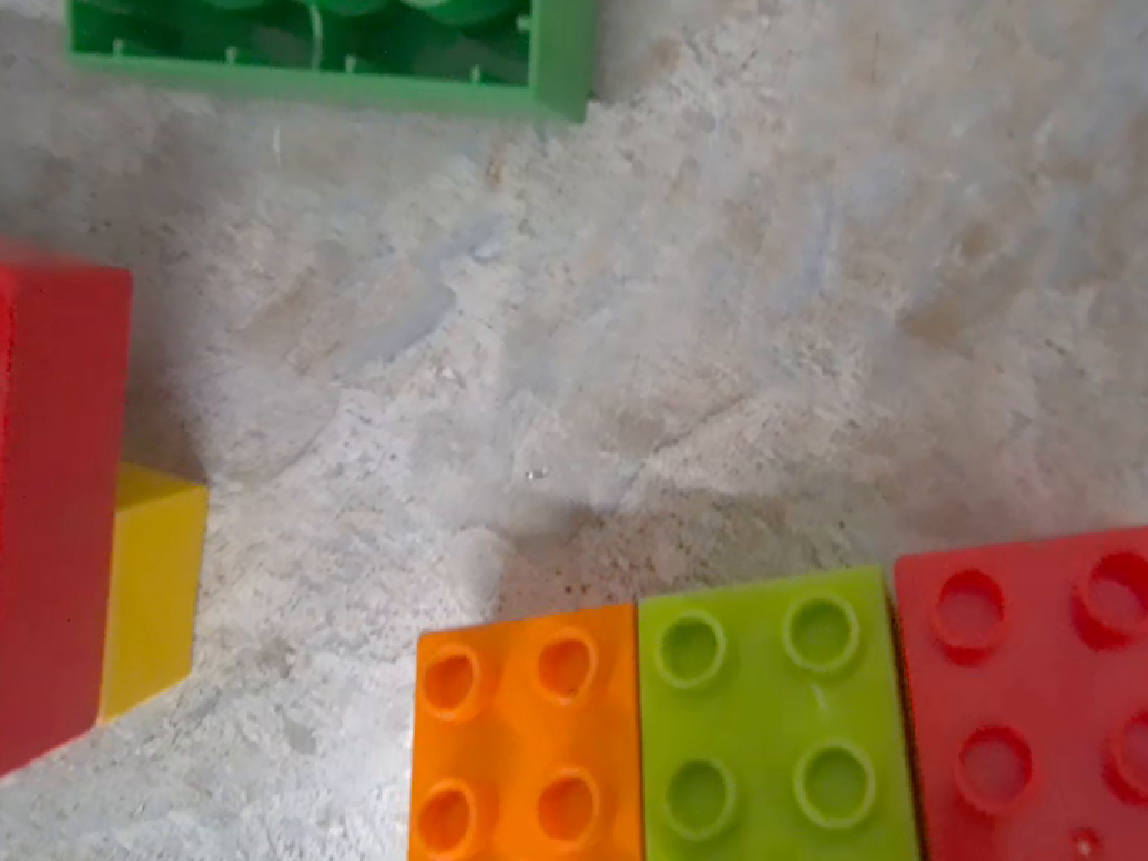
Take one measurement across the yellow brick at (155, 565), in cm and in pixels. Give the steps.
Actual size ≈ 3.4 cm
Endpoints: (144, 701), (164, 474)
Apparent size = √((164 − 144)² + (701 − 474)²) = 228 px
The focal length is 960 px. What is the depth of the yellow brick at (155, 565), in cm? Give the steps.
Depth = focal length × actual size / apparent size = 960 × 3.4 / 228 = 14.3 cm
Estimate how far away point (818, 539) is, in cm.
13.9
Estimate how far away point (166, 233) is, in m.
0.152
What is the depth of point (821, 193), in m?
0.133
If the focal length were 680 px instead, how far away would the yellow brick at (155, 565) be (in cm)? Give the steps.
Depth = focal length × actual size / apparent size = 680 × 3.4 / 228 = 10.1 cm
